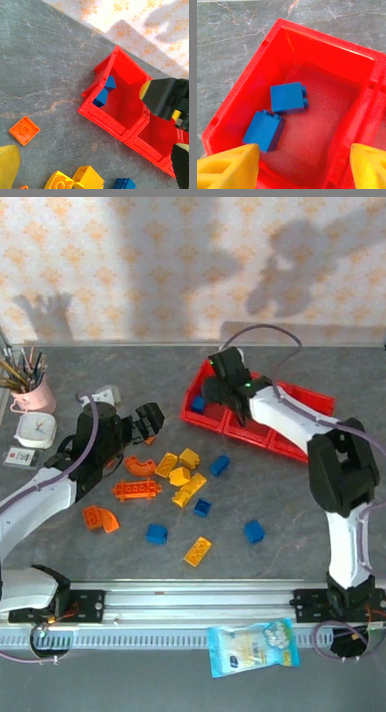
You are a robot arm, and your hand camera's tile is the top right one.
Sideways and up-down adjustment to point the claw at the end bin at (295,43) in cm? 1.1 centimeters to the left and 4.6 centimeters up
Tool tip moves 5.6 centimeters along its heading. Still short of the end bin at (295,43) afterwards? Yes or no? yes
